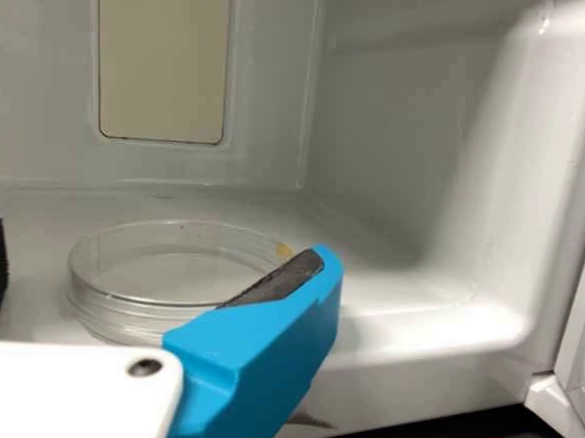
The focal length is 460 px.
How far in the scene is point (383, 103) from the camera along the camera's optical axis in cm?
30.3

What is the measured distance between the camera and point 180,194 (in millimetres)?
360

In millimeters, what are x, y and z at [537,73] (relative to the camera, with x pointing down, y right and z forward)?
(-59, 99, 186)

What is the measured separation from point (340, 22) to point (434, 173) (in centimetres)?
17.5

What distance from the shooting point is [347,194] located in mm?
351

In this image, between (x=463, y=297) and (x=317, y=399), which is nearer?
(x=317, y=399)

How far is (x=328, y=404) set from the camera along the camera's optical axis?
0.169 metres

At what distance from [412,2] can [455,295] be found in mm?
175

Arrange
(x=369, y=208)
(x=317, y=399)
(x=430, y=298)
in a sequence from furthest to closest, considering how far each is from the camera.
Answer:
(x=369, y=208), (x=430, y=298), (x=317, y=399)

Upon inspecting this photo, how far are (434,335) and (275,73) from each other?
27.4 centimetres

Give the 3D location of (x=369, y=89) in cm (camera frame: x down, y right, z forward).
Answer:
(-9.1, 5.4, 32.2)

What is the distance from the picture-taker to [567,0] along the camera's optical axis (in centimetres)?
17.3

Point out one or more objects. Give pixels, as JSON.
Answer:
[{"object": "petri dish", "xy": [139, 304]}]

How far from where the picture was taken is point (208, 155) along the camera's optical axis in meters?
0.400

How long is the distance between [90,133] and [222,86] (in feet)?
0.373

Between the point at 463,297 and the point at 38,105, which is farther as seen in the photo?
the point at 38,105

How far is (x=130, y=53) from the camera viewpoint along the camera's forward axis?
0.357 metres

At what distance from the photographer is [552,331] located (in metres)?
0.190
